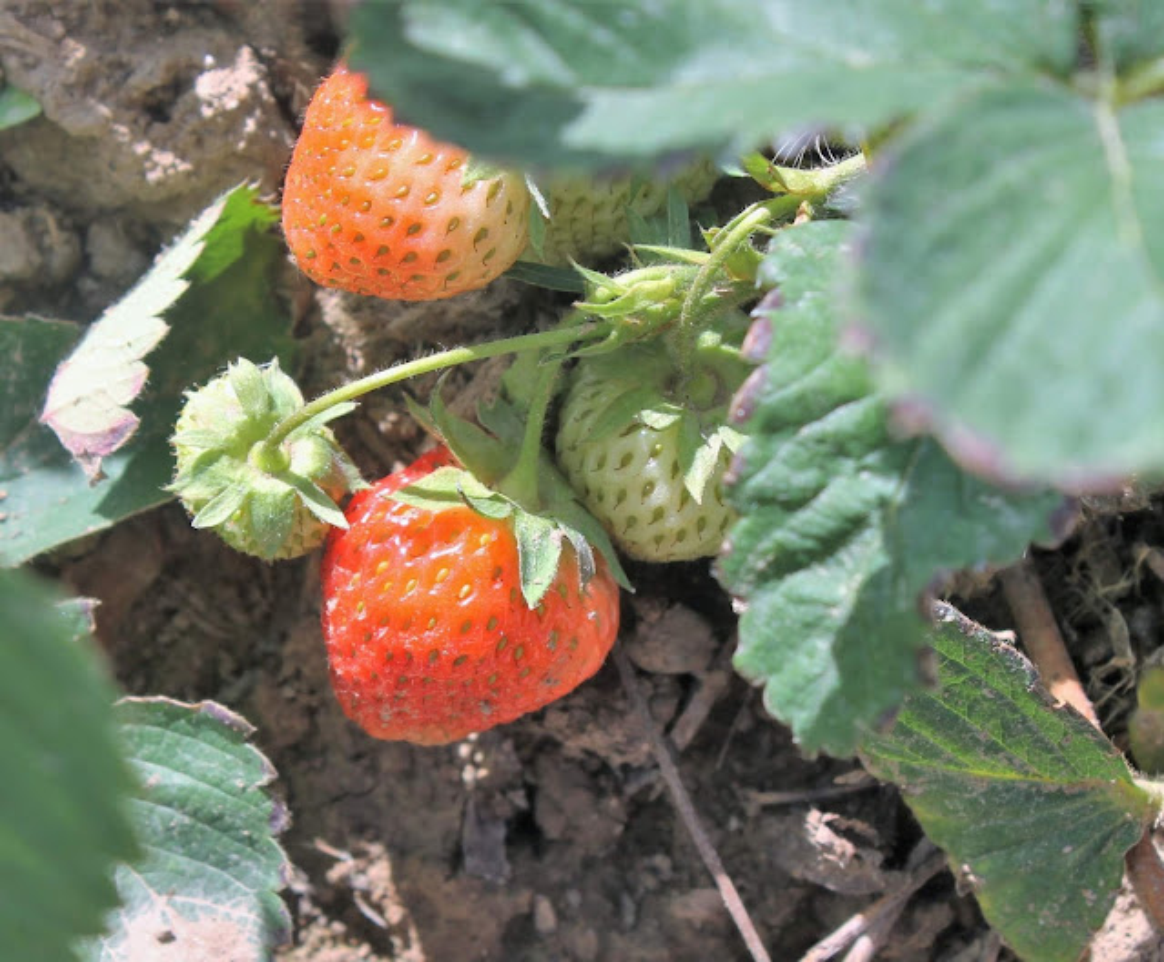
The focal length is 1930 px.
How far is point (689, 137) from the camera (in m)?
0.146
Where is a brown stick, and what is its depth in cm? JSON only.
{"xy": [1044, 638], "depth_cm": 24.0}
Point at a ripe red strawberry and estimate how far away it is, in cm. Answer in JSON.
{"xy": [450, 620], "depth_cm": 22.2}
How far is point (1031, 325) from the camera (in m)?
0.144
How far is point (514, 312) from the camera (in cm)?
25.0
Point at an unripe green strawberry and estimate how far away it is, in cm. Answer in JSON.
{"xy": [653, 447], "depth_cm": 22.4}
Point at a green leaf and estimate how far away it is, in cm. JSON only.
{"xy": [844, 516], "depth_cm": 18.0}
